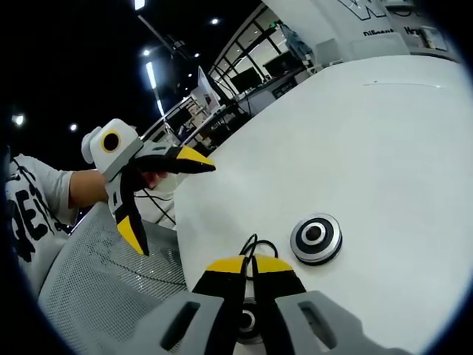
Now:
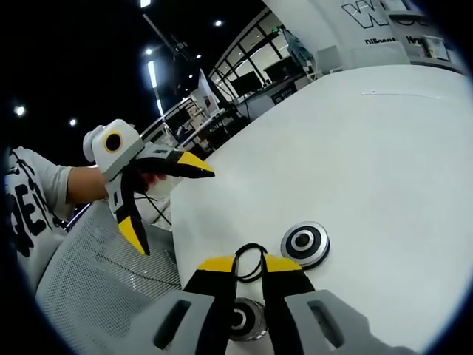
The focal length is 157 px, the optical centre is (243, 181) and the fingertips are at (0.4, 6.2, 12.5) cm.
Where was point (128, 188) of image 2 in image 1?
[128, 187]
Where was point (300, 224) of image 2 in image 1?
[310, 216]
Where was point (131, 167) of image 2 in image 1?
[131, 166]
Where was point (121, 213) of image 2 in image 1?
[120, 213]
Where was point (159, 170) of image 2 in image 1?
[159, 168]
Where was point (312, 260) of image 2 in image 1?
[325, 254]
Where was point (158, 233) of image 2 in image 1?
[161, 232]
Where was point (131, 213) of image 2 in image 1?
[130, 213]
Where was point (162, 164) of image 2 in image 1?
[161, 161]
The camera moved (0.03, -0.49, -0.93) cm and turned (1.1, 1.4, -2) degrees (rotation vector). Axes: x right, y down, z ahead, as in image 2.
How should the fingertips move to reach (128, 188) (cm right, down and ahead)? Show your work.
In image 1: (128, 187)
Lens distortion: too large to triangulate
Estimated depth ≈ 17.2 cm
Right of the camera ≈ -15.5 cm
Down from the camera ≈ 0.9 cm
From the fingertips = (right, down, depth) - fingertips = (-15.5, 0.9, 17.2) - (0.4, 6.2, 12.5) = (-15.9, -5.3, 4.7) cm
Between the fingers? no
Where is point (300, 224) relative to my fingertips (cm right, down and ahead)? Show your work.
In image 1: (310, 216)
Lens distortion: small
With the camera's turn undone = (310, 216) rotated by (-1.1, -1.4, 2) degrees = (305, 221)
Shift in x = 305 - 300 = 5 px, too small to triangulate
Estimated depth ≈ 13.1 cm
Right of the camera ≈ 5.1 cm
Down from the camera ≈ 3.9 cm
From the fingertips = (right, down, depth) - fingertips = (5.1, 3.9, 13.1) - (0.4, 6.2, 12.5) = (4.7, -2.3, 0.6) cm
Between the fingers? no
